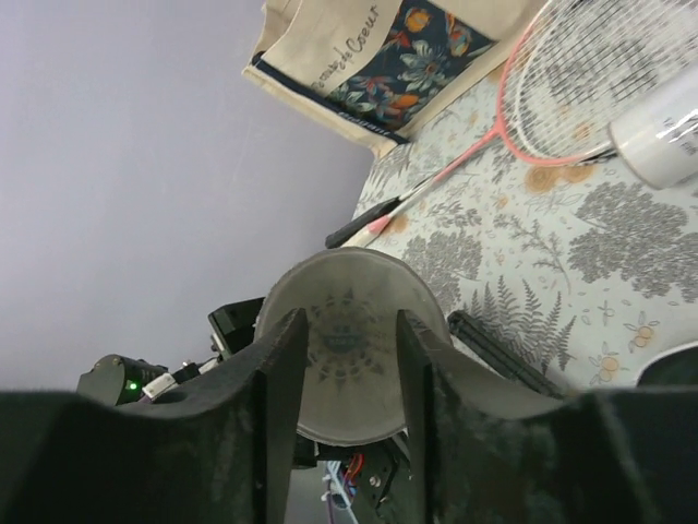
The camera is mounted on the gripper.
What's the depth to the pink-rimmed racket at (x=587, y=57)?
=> Approximately 42.1 centimeters
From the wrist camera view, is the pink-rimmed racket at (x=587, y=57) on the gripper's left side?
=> No
